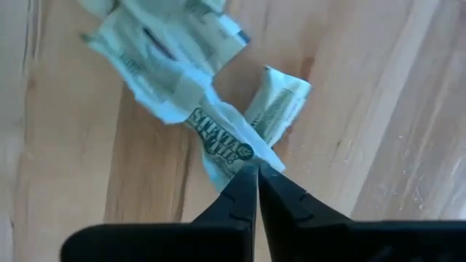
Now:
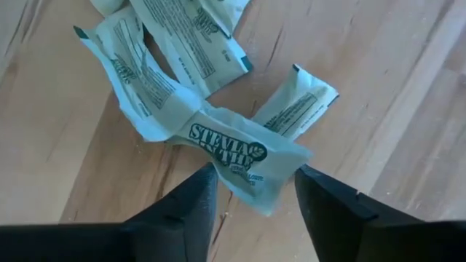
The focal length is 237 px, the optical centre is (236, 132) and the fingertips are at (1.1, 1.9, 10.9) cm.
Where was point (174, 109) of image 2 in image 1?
[184, 94]
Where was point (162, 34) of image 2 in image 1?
[158, 24]
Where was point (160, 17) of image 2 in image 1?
[153, 9]
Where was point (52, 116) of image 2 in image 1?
[75, 120]
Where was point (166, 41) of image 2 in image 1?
[163, 30]
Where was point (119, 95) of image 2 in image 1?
[132, 87]
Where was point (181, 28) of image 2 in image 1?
[174, 15]
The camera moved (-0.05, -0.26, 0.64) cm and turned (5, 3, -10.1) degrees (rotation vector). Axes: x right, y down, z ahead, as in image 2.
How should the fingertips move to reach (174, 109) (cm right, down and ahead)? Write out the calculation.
Match in image 1: (184, 94)
Lens distortion: small
Corrected for the turn = (184, 94) rotated by (-5, -3, 10.1) degrees = (177, 105)
Parallax in y = 105 - 109 = -4 px, too small to triangulate
Depth by eye ≈ 9.5 cm
Right of the camera = (x - centre x) * depth / focal length = (174 - 236) * 9.5 / 237 = -2.5 cm
Down from the camera = (y - centre y) * depth / focal length = (109 - 132) * 9.5 / 237 = -0.9 cm
Offset = (right, down, depth) - fingertips = (-2.5, -0.9, 9.5) - (1.1, 1.9, 10.9) = (-3.6, -2.8, -1.4) cm
Is that point where the fingertips would close? no
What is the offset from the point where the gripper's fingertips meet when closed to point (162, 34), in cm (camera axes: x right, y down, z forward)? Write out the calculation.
Match in image 1: (158, 24)
Lens distortion: small
Corrected for the turn = (158, 24) rotated by (-5, -3, 10.1) degrees = (165, 34)
Parallax in x = 165 - 162 = 3 px, too small to triangulate
Depth by eye ≈ 10.0 cm
Right of the camera = (x - centre x) * depth / focal length = (162 - 236) * 10.0 / 237 = -3.1 cm
Down from the camera = (y - centre y) * depth / focal length = (34 - 132) * 10.0 / 237 = -4.1 cm
Offset = (right, down, depth) - fingertips = (-3.1, -4.1, 10.0) - (1.1, 1.9, 10.9) = (-4.2, -6.0, -0.9) cm
Is that point where the fingertips would close? no
